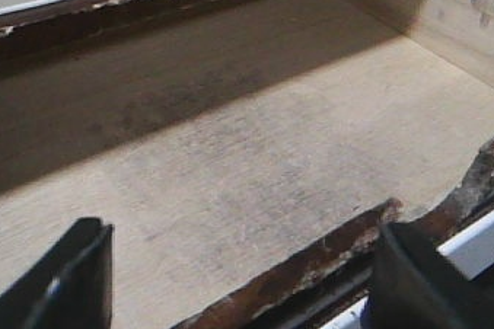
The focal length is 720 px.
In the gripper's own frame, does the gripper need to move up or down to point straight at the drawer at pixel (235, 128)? down
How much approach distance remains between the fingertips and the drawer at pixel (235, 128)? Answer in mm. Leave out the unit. 213
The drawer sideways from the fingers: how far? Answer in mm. 2 left
